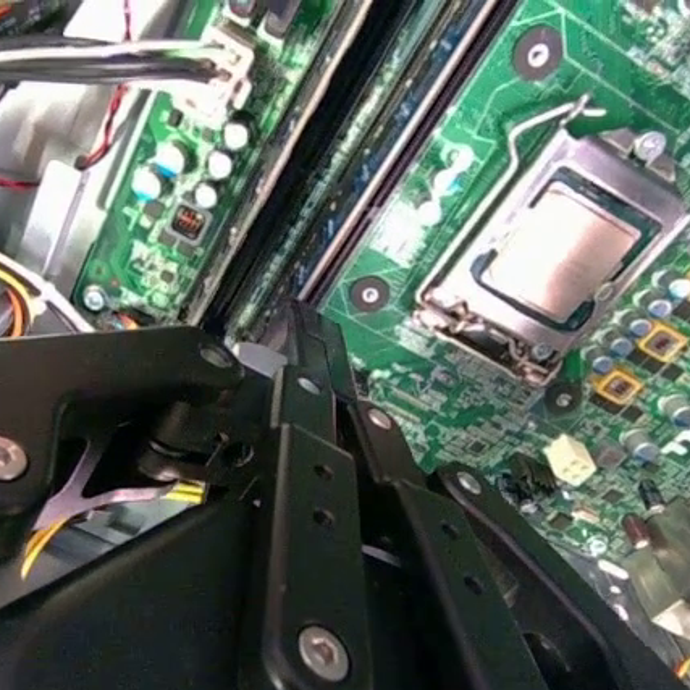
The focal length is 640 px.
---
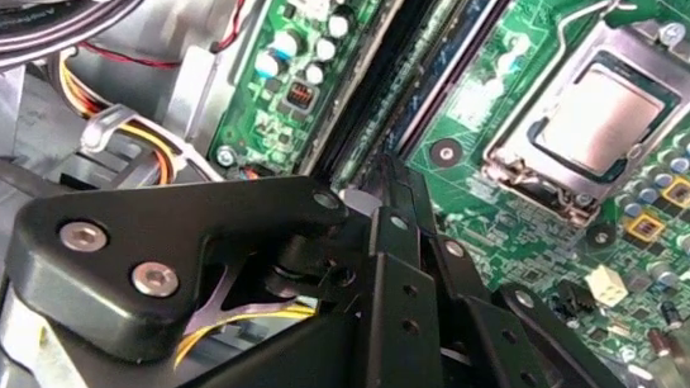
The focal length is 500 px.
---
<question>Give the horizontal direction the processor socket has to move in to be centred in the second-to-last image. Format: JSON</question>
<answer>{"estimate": "left"}</answer>
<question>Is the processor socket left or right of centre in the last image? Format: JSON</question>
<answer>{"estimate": "right"}</answer>
